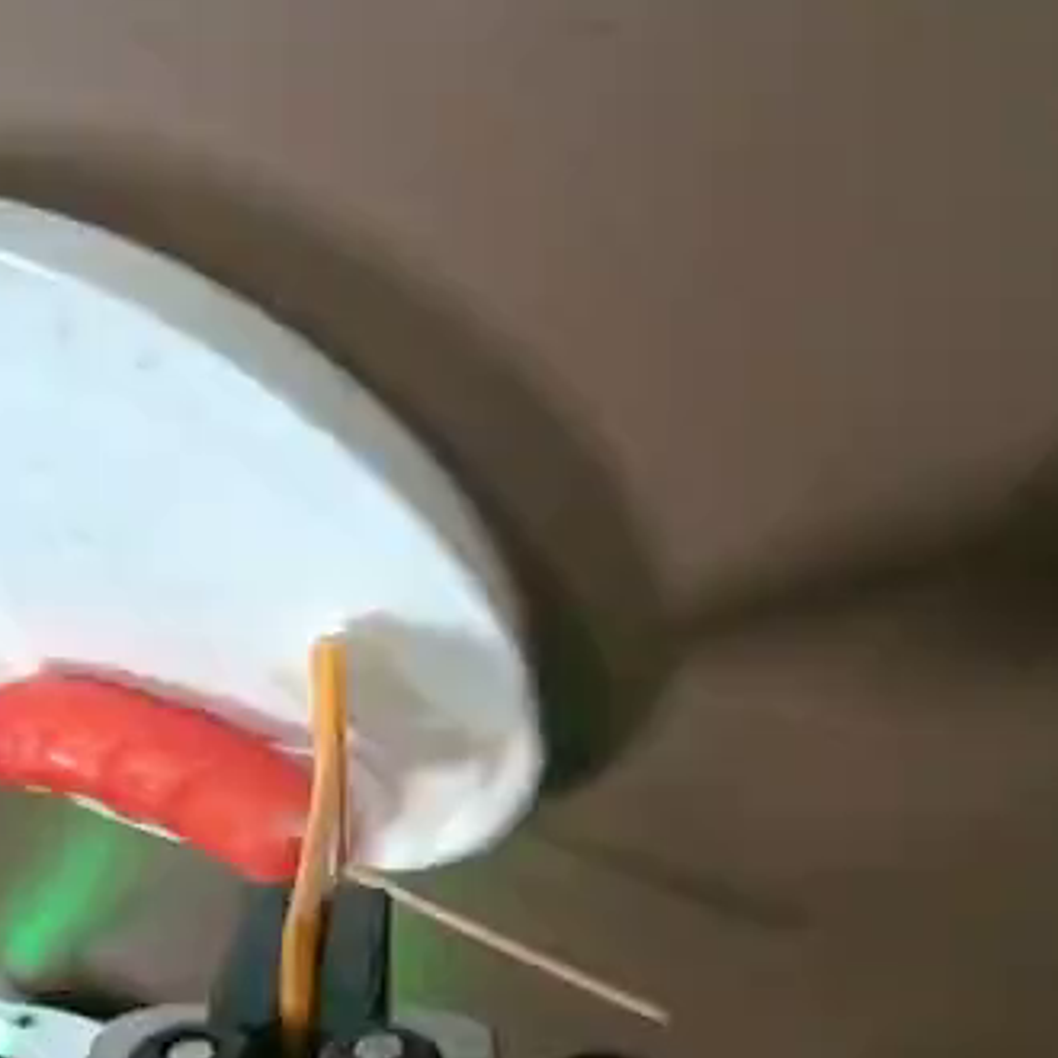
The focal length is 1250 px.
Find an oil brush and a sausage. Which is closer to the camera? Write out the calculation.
Oil brush: pixel (315, 812), depth ≈ 16.8 cm
Sausage: pixel (129, 758), depth ≈ 27.1 cm
Compare the depths: 16.8 < 27.1
Answer: oil brush
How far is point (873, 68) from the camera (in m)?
0.126
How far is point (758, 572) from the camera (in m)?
0.187
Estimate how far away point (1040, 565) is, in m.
0.166
